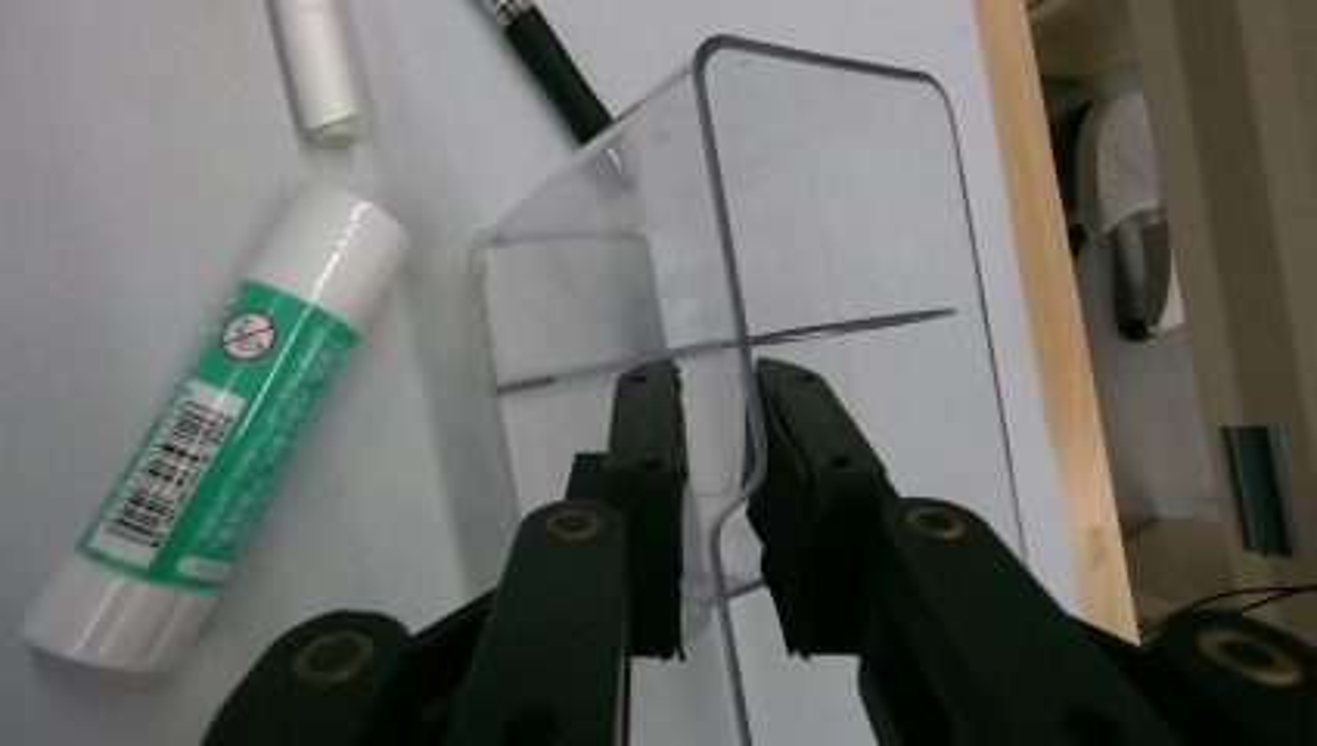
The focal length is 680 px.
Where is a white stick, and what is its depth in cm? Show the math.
Position in the image: (315, 60)
Edge pixels: (286, 79), (350, 65)
Span in pixels = sqrt((350 - 286)**2 + (79 - 65)**2) = 66 px
Real span ~ 1.5 cm
Depth = focal length * real span / span in pixels = 680 * 1.5 / 66 = 15.5 cm
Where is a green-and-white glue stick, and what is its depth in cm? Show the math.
Position in the image: (218, 467)
Edge pixels: (88, 664), (376, 210)
Span in pixels = sqrt((376 - 88)**2 + (664 - 210)**2) = 538 px
Real span ~ 9.5 cm
Depth = focal length * real span / span in pixels = 680 * 9.5 / 538 = 12.0 cm
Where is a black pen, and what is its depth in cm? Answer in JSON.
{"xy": [551, 73], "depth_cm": 18.8}
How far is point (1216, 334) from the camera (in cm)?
109.5
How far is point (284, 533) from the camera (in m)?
0.15
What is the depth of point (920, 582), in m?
0.06
